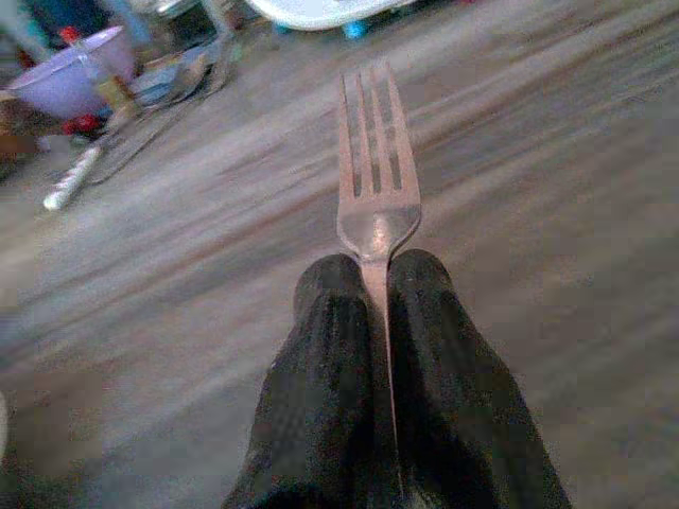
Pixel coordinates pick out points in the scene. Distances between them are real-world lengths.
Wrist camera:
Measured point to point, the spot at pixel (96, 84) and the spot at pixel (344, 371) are 47 centimetres apart.
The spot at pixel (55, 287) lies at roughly 22 centimetres from the camera.
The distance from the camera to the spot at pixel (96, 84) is 43 centimetres.
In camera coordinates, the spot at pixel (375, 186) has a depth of 15 centimetres.
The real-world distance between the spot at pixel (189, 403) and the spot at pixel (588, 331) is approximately 12 centimetres.
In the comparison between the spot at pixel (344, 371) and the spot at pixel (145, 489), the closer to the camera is the spot at pixel (344, 371).
